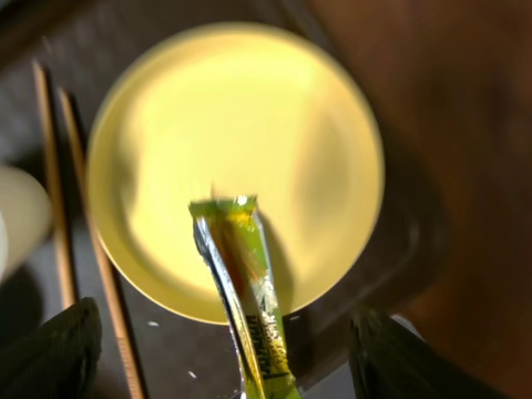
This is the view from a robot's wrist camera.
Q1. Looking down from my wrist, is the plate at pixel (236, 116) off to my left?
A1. no

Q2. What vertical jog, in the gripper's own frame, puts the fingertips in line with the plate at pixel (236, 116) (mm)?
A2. up: 21 mm

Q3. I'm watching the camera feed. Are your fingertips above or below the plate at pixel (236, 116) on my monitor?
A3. below

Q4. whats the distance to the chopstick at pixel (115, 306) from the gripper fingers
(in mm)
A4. about 173 mm

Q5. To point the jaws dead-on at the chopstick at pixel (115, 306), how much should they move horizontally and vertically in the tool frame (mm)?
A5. left: 72 mm; down: 100 mm

